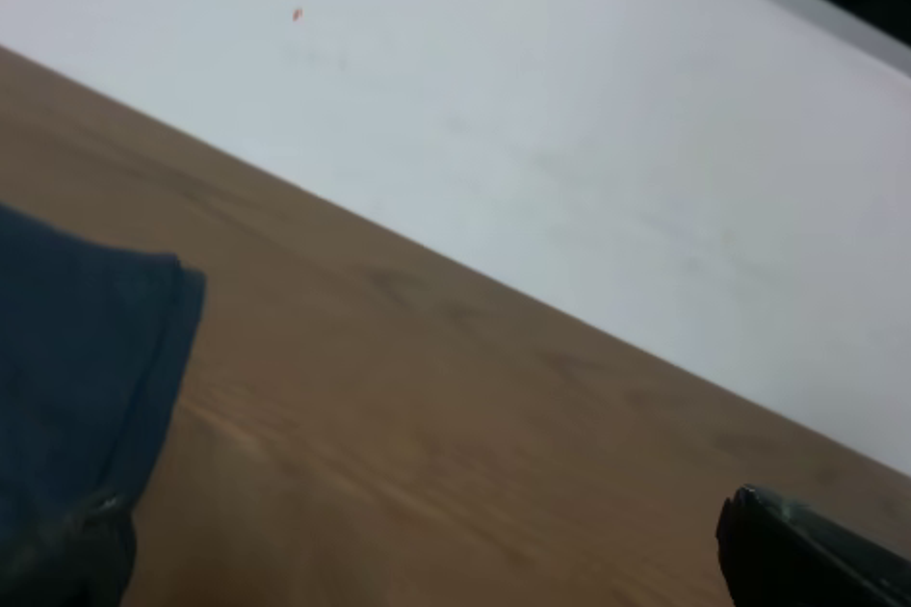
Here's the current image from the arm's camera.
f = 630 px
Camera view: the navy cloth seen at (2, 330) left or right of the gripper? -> Left
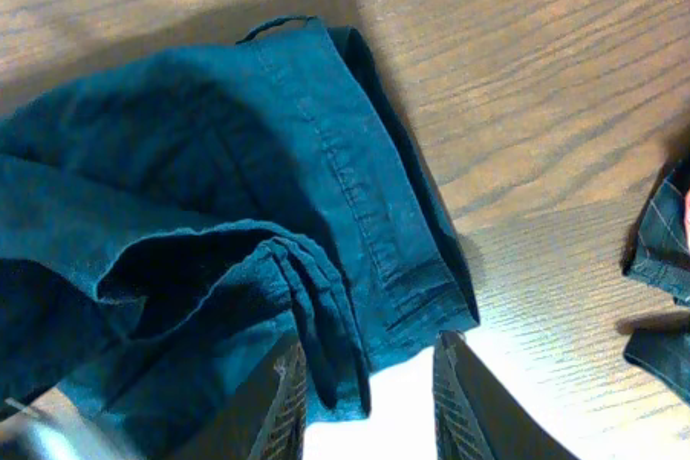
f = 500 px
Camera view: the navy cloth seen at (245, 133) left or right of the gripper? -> Left
